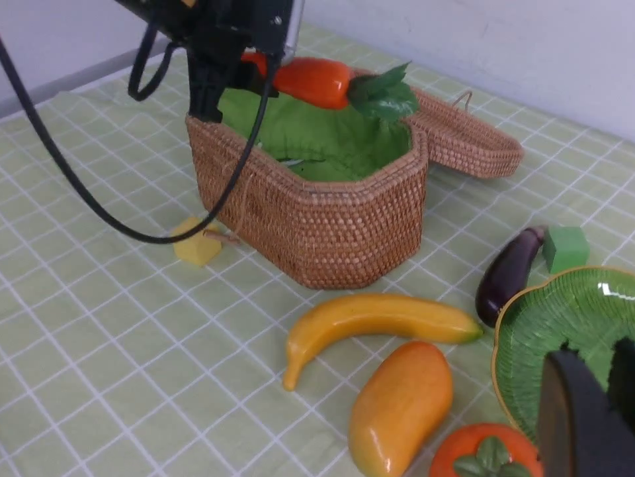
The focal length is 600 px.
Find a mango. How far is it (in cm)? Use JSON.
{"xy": [403, 401], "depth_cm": 45.8}
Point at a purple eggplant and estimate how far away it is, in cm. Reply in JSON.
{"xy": [503, 280], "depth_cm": 57.4}
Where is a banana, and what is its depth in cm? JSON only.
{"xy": [365, 313], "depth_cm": 54.9}
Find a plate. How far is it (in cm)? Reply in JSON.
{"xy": [598, 303], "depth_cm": 57.4}
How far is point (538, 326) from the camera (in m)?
0.552
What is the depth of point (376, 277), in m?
0.622
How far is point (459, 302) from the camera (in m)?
0.602
